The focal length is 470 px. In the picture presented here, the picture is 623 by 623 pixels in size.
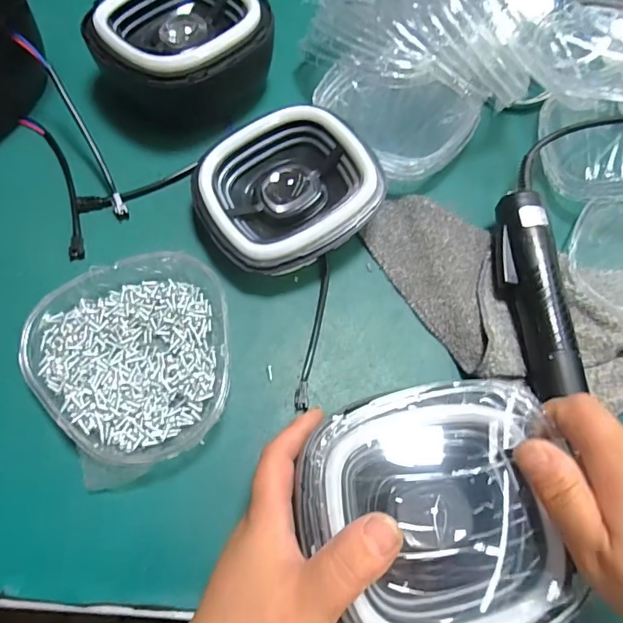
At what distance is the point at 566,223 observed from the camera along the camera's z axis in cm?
41.6

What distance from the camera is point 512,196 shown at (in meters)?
0.380

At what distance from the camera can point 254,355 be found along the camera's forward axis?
349 millimetres

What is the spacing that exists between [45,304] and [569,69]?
1.622ft

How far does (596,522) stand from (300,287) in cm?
24.4

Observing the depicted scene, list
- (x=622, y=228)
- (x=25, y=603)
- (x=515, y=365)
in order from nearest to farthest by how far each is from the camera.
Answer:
(x=25, y=603)
(x=515, y=365)
(x=622, y=228)

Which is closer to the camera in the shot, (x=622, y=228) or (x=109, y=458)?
(x=109, y=458)

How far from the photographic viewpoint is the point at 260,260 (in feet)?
1.151

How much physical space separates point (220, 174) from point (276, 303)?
11.1cm

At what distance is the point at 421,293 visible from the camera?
0.378m

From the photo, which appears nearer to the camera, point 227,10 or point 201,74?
point 201,74

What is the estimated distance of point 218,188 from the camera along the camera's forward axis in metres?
0.368

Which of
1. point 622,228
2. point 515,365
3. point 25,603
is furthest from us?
point 622,228

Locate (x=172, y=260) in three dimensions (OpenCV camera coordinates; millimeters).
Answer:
(-105, -39, 358)

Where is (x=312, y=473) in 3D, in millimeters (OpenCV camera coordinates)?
(0, 85, 247)

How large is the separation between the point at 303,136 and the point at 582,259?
0.853 ft

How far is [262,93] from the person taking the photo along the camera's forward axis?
46.3 centimetres

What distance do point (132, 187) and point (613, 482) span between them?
1.259 ft

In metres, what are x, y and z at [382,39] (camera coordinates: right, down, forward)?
(0.059, -0.225, 0.388)

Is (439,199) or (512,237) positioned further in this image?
(439,199)

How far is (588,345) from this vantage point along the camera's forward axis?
1.193 ft

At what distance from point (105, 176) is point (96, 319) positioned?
0.130 meters

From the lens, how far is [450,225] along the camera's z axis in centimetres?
39.4
